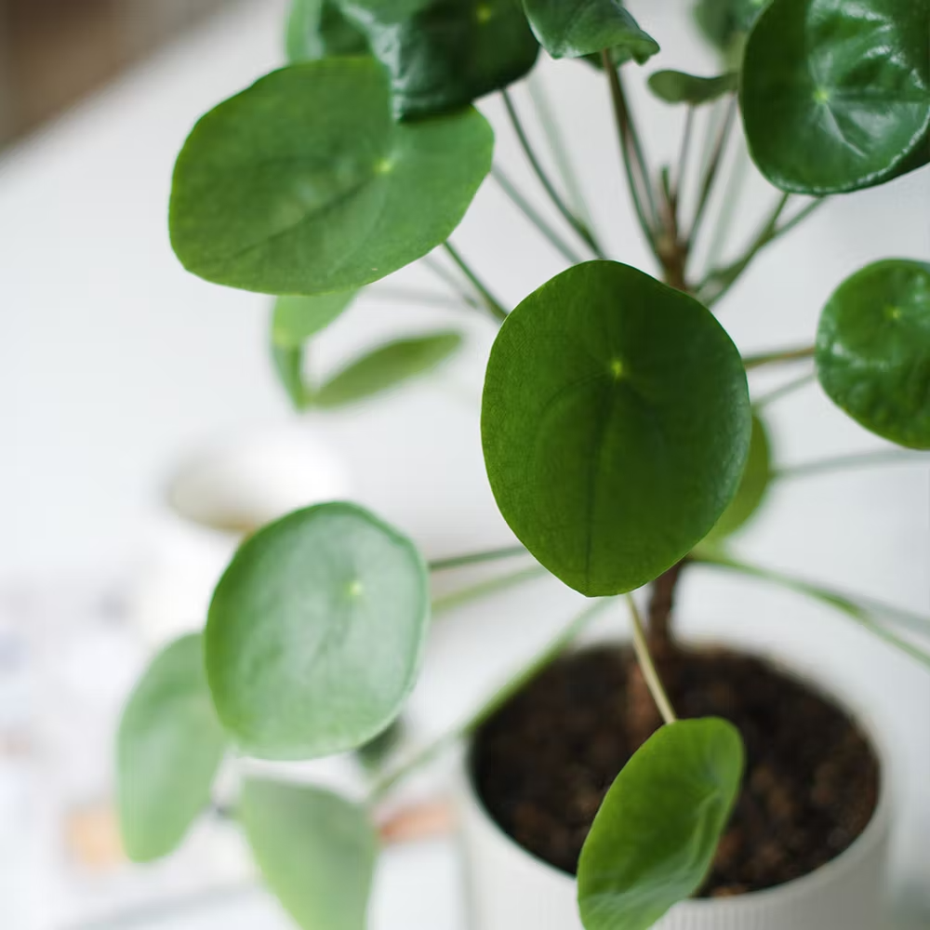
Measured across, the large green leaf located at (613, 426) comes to 2.8in.
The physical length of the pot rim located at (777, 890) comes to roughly 4.5in.
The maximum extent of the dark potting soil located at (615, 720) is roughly 4.8in.
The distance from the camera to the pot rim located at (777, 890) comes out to 17.9in.
